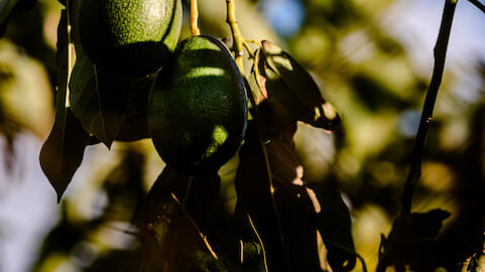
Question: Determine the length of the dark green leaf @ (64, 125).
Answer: ~133 millimeters

